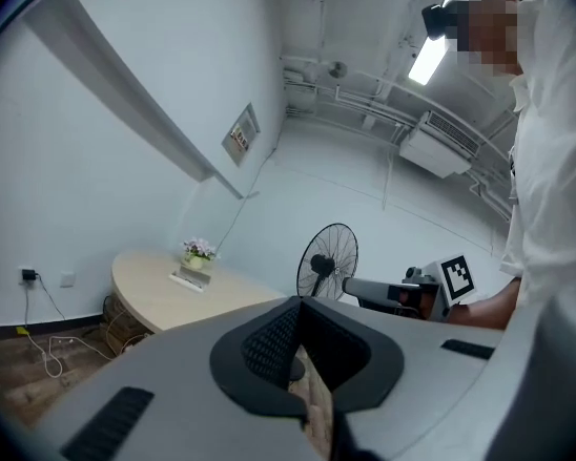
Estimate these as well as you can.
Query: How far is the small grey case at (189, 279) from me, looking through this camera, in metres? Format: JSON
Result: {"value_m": 0.65}
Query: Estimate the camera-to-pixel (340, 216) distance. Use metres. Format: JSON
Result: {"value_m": 2.01}
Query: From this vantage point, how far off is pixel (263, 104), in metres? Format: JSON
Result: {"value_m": 1.49}
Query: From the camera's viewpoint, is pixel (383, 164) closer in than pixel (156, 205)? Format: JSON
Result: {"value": false}
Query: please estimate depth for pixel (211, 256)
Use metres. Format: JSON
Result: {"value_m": 0.93}
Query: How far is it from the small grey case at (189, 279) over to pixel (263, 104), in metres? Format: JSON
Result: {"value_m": 1.88}
